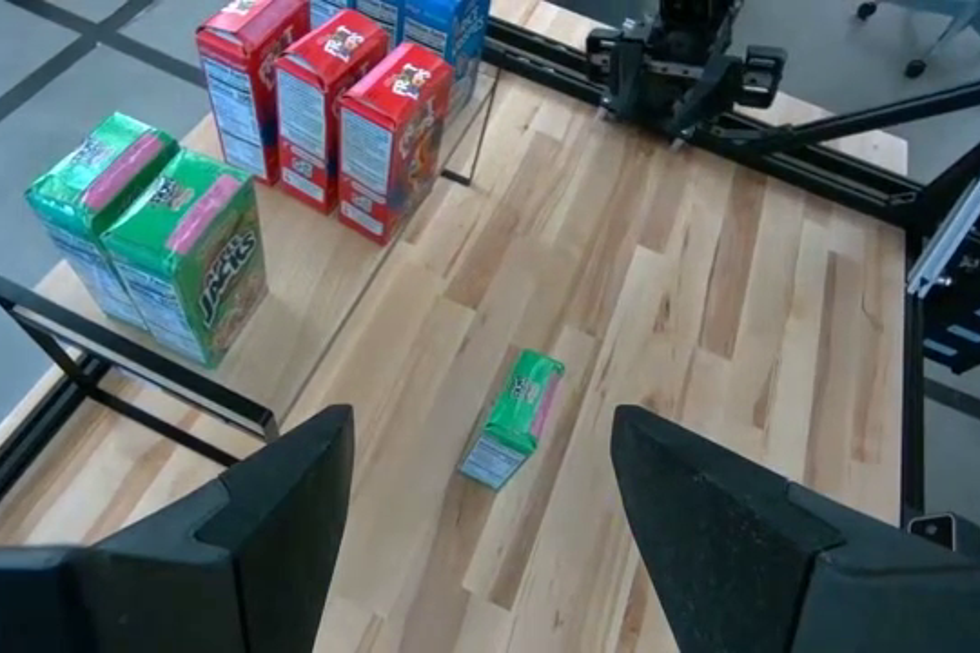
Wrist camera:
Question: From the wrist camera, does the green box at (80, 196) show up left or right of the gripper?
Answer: left

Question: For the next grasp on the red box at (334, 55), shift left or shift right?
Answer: left

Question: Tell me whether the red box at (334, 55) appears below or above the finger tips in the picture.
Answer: above

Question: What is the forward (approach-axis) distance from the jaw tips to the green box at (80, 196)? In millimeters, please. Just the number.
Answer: 199

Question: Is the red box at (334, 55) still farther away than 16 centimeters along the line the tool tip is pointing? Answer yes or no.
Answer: yes

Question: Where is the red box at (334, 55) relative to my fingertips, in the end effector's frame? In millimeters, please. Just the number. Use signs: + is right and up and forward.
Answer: -75, 92, 302

